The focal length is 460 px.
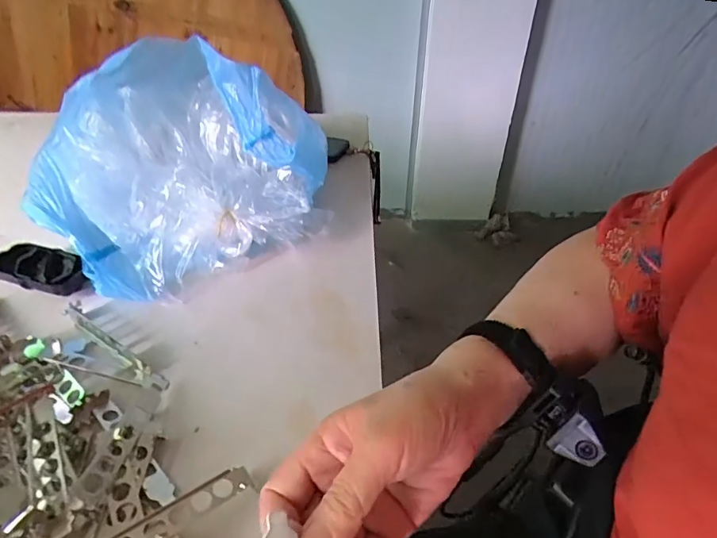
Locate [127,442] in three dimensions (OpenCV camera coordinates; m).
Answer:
(-0.172, 0.129, 0.343)

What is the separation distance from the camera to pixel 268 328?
460 mm

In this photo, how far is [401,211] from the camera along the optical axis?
1899 millimetres

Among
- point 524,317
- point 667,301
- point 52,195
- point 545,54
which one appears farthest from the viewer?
point 545,54

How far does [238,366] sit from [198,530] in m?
0.15

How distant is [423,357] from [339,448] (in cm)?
117.9

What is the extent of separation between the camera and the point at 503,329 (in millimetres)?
319

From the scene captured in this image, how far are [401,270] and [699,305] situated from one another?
135.8cm

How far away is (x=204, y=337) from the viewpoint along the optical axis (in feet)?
1.47

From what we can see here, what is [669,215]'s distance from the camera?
30.2 centimetres

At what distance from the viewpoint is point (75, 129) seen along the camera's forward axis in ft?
1.70

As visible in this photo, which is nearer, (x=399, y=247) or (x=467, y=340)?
(x=467, y=340)

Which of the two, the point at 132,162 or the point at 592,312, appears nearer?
the point at 592,312

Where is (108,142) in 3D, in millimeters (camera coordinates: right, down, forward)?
(-290, -147, 533)

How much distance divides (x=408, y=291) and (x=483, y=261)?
31.6 cm

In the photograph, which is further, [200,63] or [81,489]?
[200,63]

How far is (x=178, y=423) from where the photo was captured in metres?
0.38

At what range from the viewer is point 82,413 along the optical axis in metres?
0.37

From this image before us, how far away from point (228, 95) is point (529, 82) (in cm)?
125.5

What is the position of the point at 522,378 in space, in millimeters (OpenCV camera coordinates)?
(109, 73, 305)

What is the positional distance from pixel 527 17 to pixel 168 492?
1431 millimetres

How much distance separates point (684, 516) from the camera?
202 mm

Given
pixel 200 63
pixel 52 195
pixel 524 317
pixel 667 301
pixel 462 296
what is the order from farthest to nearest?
pixel 462 296 → pixel 200 63 → pixel 52 195 → pixel 524 317 → pixel 667 301
